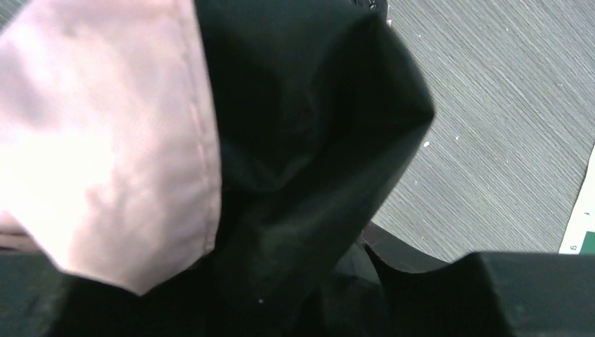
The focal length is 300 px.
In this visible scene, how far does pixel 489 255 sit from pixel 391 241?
58 millimetres

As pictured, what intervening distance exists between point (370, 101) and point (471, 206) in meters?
0.286

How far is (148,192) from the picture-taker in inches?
1.95

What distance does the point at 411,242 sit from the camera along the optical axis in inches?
11.83

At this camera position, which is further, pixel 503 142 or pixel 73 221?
pixel 503 142

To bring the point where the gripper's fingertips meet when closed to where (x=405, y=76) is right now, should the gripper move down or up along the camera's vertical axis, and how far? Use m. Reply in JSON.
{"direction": "up", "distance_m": 0.035}

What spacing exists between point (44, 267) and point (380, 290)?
0.193ft

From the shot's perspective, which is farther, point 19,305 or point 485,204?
point 485,204

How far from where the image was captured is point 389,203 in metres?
0.292

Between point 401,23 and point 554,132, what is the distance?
0.179 metres

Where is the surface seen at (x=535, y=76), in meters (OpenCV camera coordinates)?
(0.216, -0.085, 0.275)

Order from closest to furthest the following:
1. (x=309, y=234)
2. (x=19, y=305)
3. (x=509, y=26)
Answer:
(x=19, y=305) → (x=309, y=234) → (x=509, y=26)

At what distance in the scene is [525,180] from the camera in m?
0.292

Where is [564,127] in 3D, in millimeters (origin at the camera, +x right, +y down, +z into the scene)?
(250, -40, 283)

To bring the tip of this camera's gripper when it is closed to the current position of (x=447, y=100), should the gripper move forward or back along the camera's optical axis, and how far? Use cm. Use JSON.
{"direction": "forward", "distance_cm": 12.7}

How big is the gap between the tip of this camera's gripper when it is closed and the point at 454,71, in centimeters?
21.6

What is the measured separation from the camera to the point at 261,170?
0.058m

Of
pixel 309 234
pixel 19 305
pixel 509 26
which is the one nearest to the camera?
pixel 19 305

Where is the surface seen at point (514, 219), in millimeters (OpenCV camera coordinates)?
(214, 50, 299)

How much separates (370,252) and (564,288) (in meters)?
0.051

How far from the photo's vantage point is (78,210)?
48 mm

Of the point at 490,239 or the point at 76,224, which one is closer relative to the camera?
the point at 76,224

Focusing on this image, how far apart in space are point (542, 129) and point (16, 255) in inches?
14.36

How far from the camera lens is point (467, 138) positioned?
0.283 meters

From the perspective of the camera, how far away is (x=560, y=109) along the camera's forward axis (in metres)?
0.280

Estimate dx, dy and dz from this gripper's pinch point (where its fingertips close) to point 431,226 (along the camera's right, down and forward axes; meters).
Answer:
(0.134, 0.039, 0.148)

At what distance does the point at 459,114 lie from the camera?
27.9 cm
